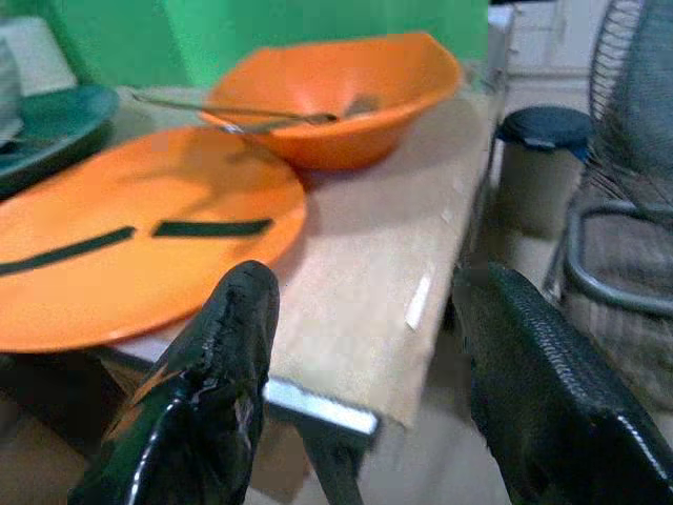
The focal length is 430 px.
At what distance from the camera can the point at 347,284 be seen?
0.224 m

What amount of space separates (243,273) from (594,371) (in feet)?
0.219

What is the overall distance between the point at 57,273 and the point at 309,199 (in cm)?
16.2

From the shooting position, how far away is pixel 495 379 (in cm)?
7.6

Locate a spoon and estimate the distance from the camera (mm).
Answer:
[247, 114], 317 mm

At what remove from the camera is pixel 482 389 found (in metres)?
0.082

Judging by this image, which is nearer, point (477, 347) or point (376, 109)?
point (477, 347)

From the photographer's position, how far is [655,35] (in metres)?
0.444

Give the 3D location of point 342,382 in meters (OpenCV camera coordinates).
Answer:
(0.002, 0.057, 0.180)

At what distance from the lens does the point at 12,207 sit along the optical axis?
299 mm

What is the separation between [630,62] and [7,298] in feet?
2.019

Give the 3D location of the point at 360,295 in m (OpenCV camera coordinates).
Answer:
(0.012, 0.024, 0.217)

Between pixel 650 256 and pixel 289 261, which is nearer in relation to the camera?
pixel 289 261

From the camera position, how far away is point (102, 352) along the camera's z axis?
0.216m

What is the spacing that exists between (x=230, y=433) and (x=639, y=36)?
577 mm

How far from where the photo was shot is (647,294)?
49.5 centimetres

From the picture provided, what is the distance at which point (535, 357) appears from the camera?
6.5cm
